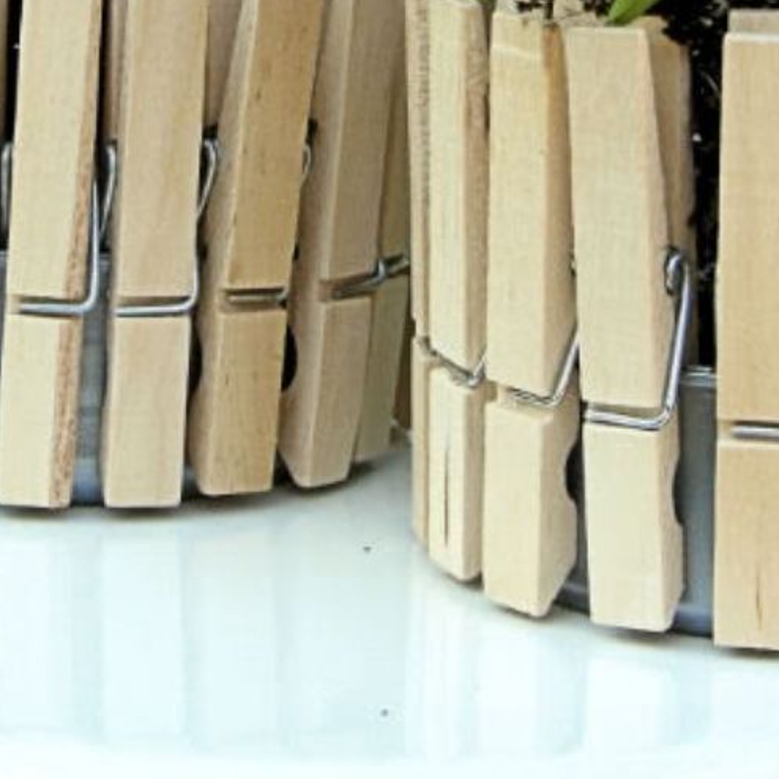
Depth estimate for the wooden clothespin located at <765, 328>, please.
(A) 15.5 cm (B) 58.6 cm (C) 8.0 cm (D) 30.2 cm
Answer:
(B) 58.6 cm
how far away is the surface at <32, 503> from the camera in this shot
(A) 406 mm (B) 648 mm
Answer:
(B) 648 mm
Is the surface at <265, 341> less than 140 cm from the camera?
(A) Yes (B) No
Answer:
(A) Yes
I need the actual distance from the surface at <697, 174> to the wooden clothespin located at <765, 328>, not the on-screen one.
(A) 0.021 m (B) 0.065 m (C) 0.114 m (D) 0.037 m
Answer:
(A) 0.021 m
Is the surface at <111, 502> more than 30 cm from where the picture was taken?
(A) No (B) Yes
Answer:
(B) Yes
